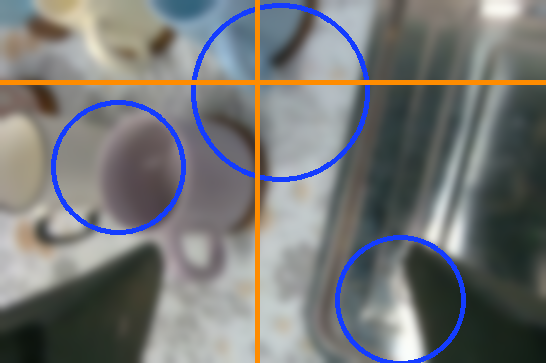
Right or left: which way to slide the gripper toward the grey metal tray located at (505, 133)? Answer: From what I can see, right.
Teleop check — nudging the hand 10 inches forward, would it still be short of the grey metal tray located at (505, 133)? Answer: No
